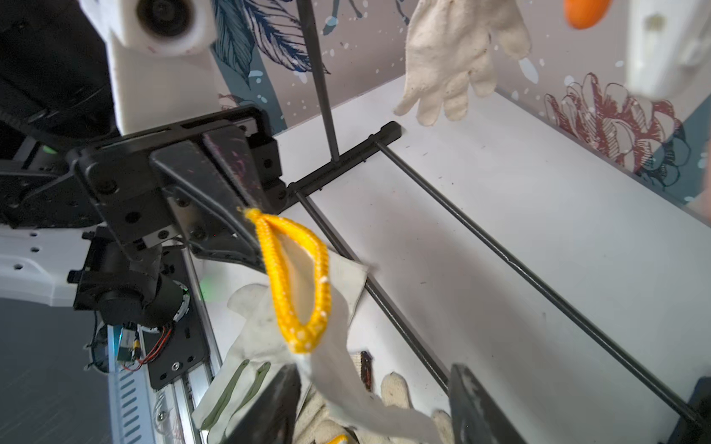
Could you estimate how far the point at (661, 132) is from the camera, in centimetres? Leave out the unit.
45.3
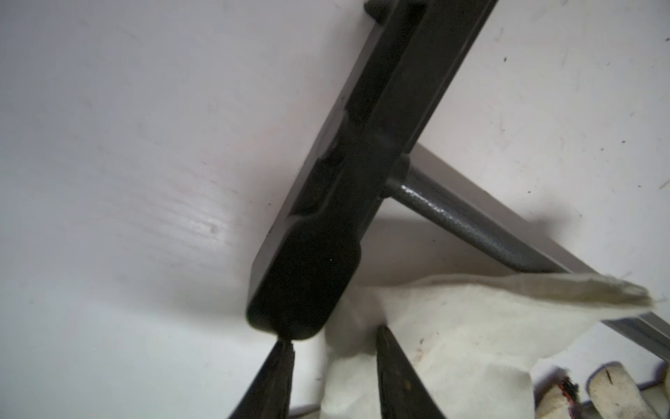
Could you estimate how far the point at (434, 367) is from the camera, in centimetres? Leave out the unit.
12.4
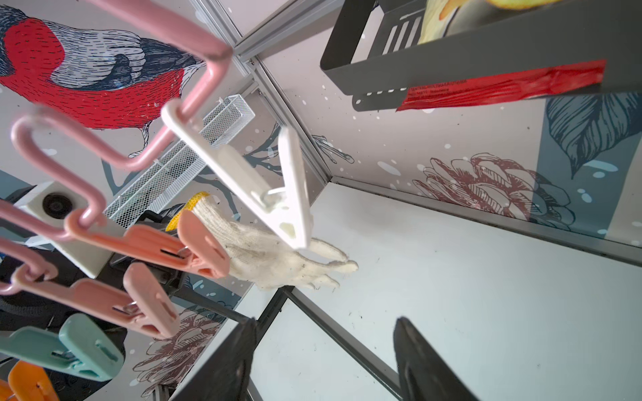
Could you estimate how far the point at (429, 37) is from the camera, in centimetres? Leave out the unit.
15.7
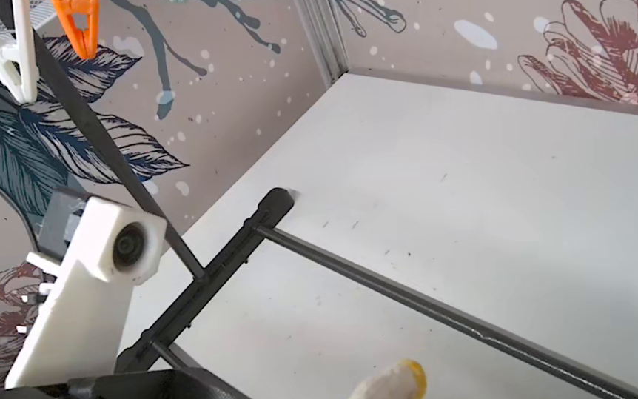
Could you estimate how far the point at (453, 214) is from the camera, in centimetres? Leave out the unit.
56.7
